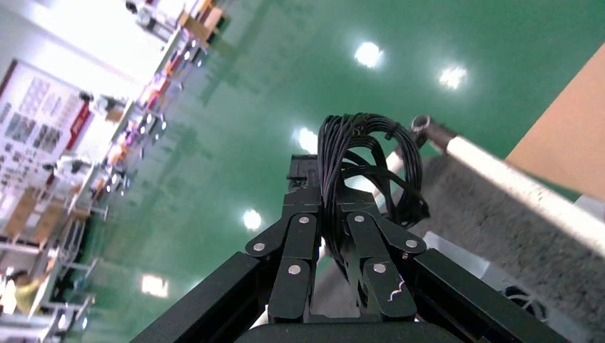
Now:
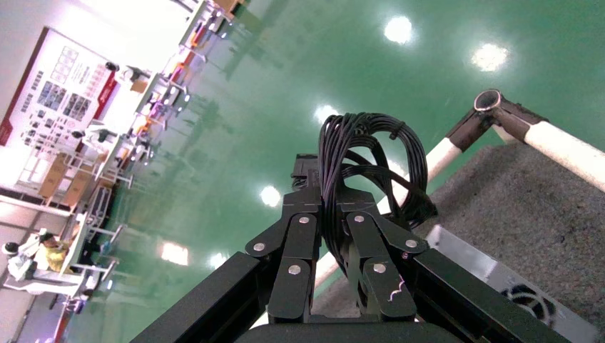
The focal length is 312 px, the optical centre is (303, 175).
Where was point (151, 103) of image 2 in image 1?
[127, 132]
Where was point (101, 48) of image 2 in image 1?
[74, 80]
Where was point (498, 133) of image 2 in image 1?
[431, 147]
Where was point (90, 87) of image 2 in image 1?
[62, 118]
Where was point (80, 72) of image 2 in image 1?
[51, 103]
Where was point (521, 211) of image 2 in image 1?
[453, 207]
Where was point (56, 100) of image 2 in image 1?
[25, 132]
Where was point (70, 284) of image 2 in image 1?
[40, 327]
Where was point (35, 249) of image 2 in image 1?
[1, 291]
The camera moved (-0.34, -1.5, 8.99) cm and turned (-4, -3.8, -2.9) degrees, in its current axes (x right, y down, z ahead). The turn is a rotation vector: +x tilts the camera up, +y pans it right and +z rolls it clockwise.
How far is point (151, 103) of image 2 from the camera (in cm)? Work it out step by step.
Same point in image 1: (127, 132)
Lens distortion: small
With the camera's turn undone = (127, 132) rotated by (4, 3.8, 2.9) degrees = (154, 103)
Parallax in x = 154 − 151 = 3 px, too small to triangulate
Depth ≈ 552.6 cm
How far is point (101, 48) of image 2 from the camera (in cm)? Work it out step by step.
Same point in image 1: (74, 80)
Lens distortion: small
With the camera's turn undone = (74, 80) rotated by (4, 3.8, 2.9) degrees = (105, 50)
Parallax in x = 105 − 101 = 4 px, too small to triangulate
Depth ≈ 557.9 cm
